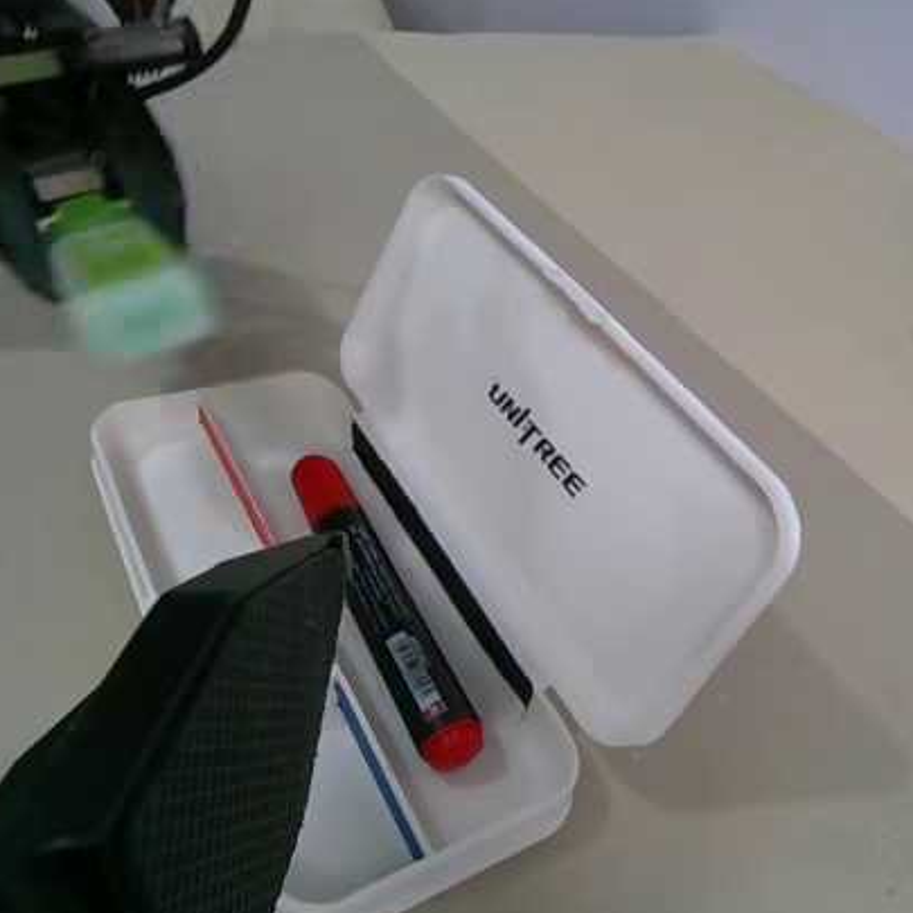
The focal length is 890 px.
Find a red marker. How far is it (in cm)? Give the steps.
Position in the image: (388, 612)
Edges: (358, 626), (410, 598)
Span in pixels = sqrt((410 - 358)^2 + (626 - 598)^2) = 59 px
Real span ≈ 1.7 cm
Depth = focal length * real span / span in pixels = 890 * 1.7 / 59 = 25.6 cm
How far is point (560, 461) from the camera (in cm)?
25.5
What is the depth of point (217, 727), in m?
0.067
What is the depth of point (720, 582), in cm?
21.4
